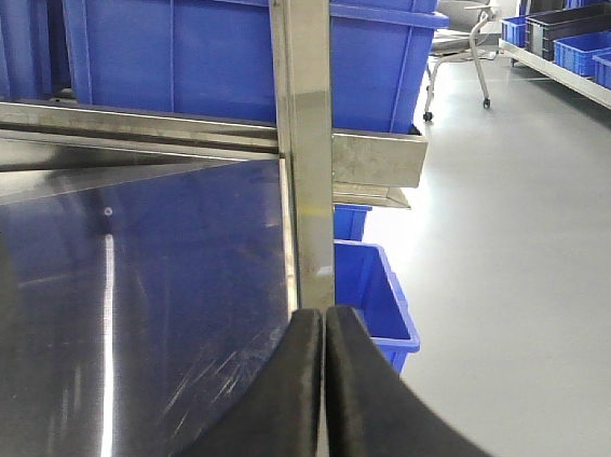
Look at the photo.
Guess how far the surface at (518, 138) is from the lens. About 114.1in
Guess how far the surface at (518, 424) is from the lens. About 48.0in
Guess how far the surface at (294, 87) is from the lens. About 22.9in
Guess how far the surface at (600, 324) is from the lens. About 59.6in
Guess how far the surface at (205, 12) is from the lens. About 24.7in
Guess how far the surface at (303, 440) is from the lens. About 2.8in
